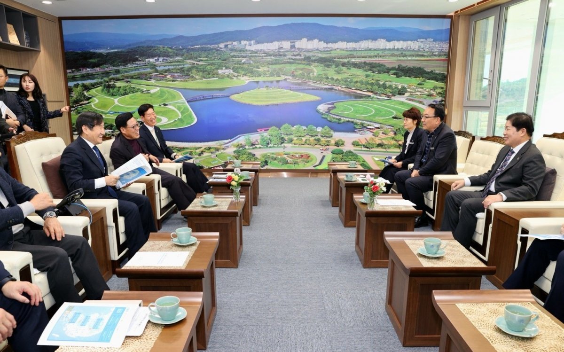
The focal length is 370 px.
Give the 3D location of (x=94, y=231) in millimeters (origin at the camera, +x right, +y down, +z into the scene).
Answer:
(-1308, 390, 2609)

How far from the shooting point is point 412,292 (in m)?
1.94

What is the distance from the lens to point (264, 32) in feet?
21.7

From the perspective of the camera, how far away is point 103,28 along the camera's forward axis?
21.5 ft

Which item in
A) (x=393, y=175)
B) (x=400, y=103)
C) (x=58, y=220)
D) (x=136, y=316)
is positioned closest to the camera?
(x=136, y=316)

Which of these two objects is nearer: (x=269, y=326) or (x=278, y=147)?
(x=269, y=326)

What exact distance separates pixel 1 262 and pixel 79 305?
20.2 inches

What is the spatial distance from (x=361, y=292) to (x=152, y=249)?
1.45 metres

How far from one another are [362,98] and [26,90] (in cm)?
503

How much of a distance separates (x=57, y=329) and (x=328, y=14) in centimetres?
635

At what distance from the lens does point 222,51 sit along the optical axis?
262 inches

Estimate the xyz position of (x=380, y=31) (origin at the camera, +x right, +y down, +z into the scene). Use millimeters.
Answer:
(1738, -2543, 6582)

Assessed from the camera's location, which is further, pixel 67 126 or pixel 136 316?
pixel 67 126

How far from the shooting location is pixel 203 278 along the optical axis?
1957mm

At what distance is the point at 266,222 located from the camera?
4.19 meters

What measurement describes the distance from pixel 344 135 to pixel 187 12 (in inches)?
136

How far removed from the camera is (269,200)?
5.10 meters

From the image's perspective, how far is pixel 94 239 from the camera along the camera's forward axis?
2.61m

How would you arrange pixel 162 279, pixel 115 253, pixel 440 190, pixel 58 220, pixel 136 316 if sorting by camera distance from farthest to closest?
pixel 440 190
pixel 115 253
pixel 58 220
pixel 162 279
pixel 136 316

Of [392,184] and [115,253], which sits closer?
[115,253]

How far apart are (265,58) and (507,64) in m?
3.79

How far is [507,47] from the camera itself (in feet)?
17.4

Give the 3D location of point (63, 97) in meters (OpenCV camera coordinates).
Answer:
(-3.87, -1.40, 6.64)
